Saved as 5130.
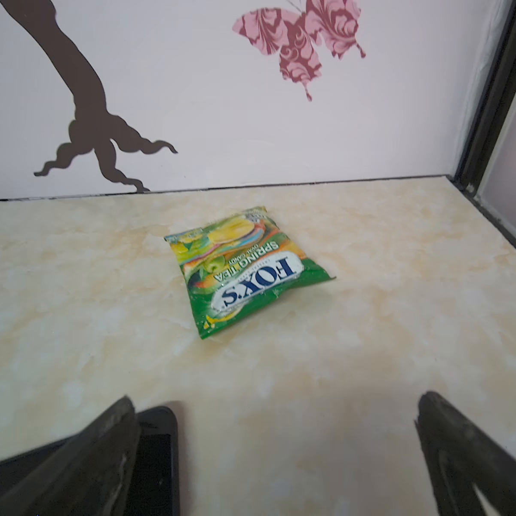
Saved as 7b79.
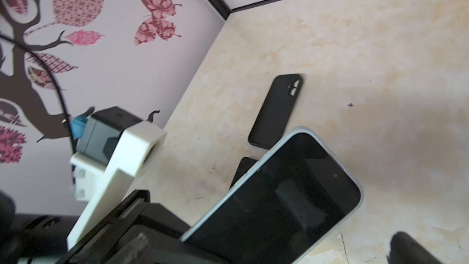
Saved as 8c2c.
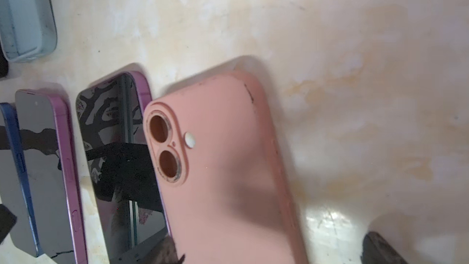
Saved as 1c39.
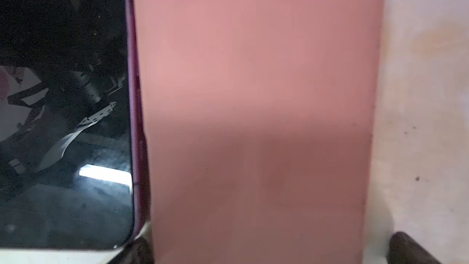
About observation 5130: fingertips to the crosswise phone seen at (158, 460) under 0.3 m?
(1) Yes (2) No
1
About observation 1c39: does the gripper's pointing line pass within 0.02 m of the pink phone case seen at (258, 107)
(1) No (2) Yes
1
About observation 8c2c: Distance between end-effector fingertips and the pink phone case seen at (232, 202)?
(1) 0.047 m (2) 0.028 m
2
